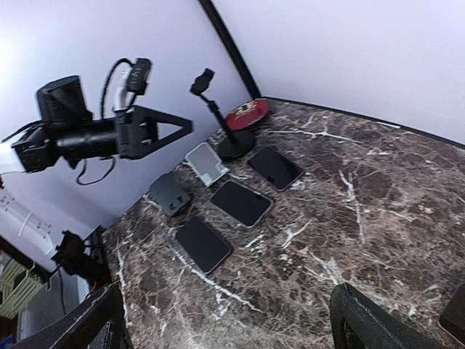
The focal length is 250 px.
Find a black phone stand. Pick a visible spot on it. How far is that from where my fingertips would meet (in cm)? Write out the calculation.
Where the fingertips would meet: pixel (226, 301), depth ≈ 9.4 cm
Black phone stand: pixel (237, 143), depth ≈ 66.7 cm
Ahead = object depth − fingertip depth = 66.7 − 9.4 = 57.3 cm
Right of the fingertips ≈ 3.3 cm
Down from the fingertips ≈ -13.7 cm
Straight-line distance = √(ahead² + right² + down²) = √(57.3² + 3.3² + (-13.7)²) = 59.0 cm
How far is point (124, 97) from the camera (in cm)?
32.3
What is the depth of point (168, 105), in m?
0.753
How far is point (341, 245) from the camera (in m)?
0.354
